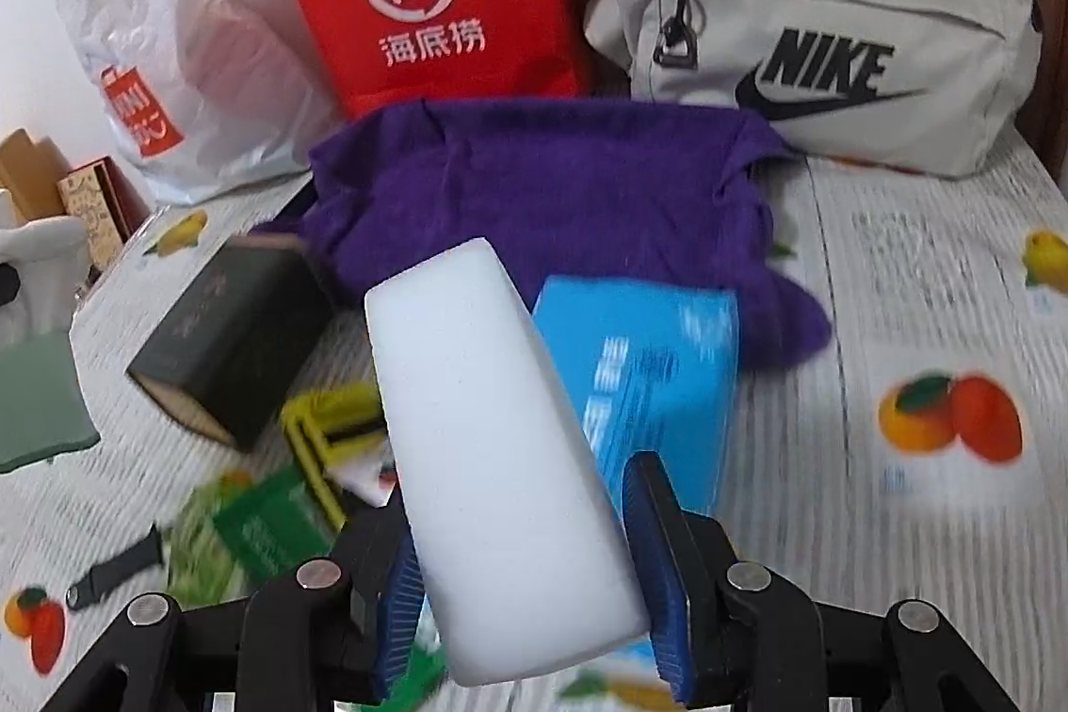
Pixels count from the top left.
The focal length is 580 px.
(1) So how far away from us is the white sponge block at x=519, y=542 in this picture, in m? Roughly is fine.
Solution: Around 0.09 m.
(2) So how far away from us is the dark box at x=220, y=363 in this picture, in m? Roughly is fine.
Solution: Around 0.28 m.
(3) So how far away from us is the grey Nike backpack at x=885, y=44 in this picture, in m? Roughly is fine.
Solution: Around 0.31 m.
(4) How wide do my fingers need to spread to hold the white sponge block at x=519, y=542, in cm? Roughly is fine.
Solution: Around 3 cm.
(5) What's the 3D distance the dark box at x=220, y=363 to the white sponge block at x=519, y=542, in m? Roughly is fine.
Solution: Around 0.25 m.
